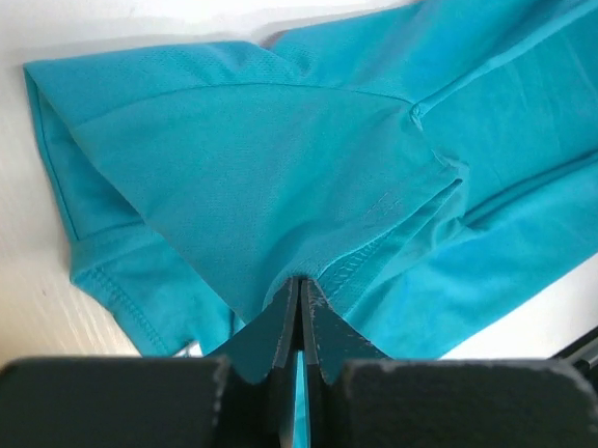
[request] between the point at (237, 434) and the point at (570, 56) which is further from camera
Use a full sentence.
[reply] Between the point at (237, 434) and the point at (570, 56), the object deeper in the scene is the point at (570, 56).
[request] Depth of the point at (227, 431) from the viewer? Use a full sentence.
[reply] The point at (227, 431) has a depth from the camera of 3.8 cm.
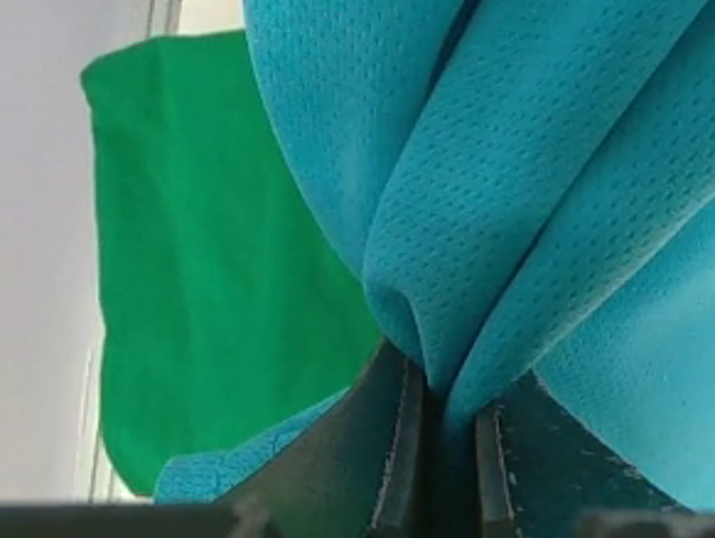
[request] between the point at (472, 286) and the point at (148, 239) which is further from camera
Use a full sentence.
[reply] Between the point at (472, 286) and the point at (148, 239), the object deeper in the scene is the point at (148, 239).
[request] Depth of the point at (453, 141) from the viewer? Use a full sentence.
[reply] The point at (453, 141) has a depth from the camera of 10.6 cm.
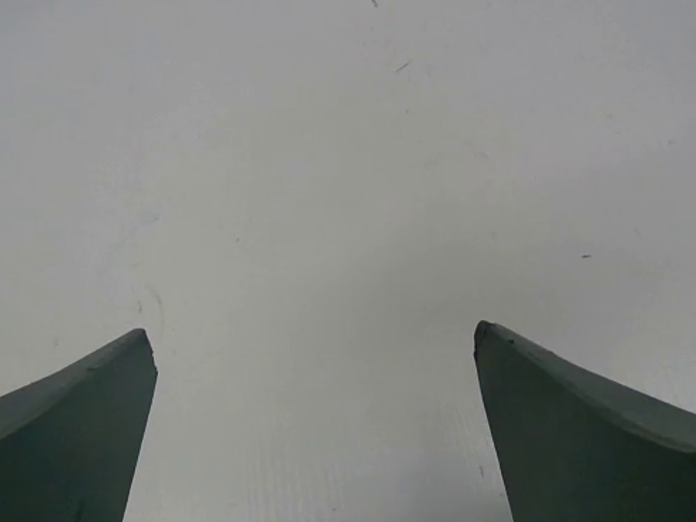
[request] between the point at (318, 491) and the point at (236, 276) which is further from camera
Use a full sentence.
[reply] Between the point at (318, 491) and the point at (236, 276), the object deeper in the scene is the point at (236, 276).
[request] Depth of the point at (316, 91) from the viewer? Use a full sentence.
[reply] The point at (316, 91) has a depth from the camera of 40.5 cm.
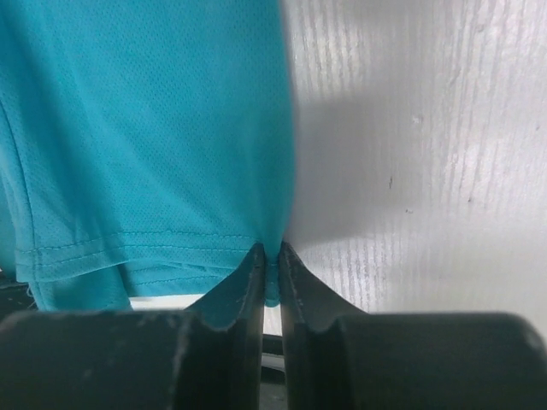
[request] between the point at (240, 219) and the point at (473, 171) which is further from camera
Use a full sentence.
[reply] Between the point at (240, 219) and the point at (473, 171), the object deeper in the scene is the point at (240, 219).
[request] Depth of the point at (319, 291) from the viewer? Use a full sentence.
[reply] The point at (319, 291) has a depth from the camera of 8.9 cm.
